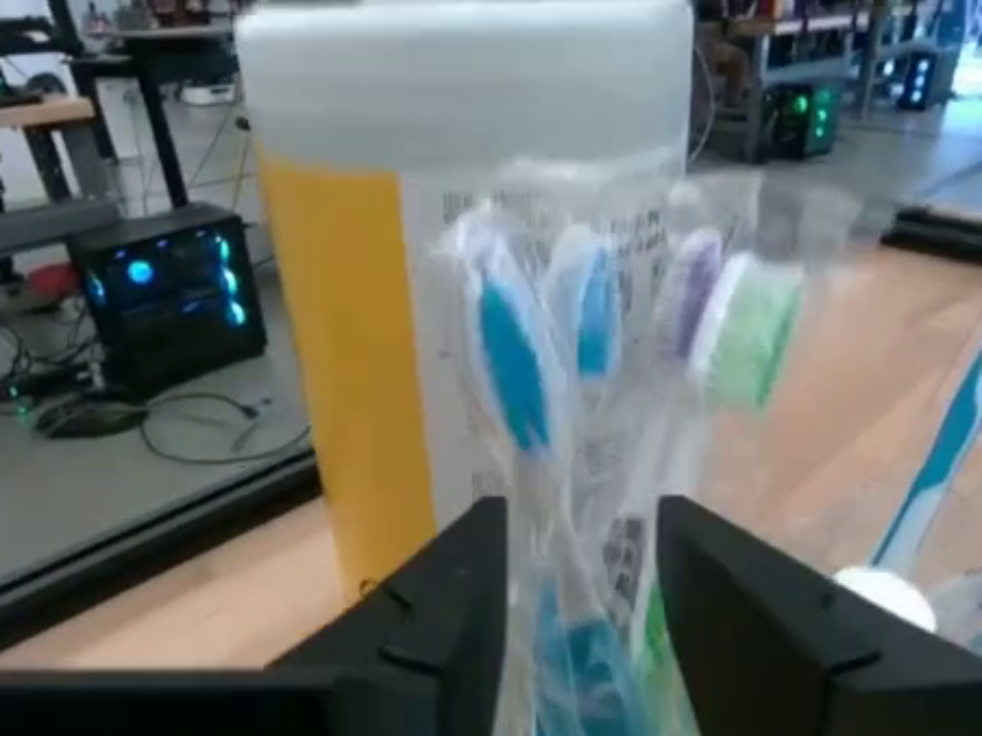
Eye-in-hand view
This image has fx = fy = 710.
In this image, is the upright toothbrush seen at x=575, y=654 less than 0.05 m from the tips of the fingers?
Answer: yes
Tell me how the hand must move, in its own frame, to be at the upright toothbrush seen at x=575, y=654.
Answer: right 0.001 m, down 0.033 m and forward 0.009 m
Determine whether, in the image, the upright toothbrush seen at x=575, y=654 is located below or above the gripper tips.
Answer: below
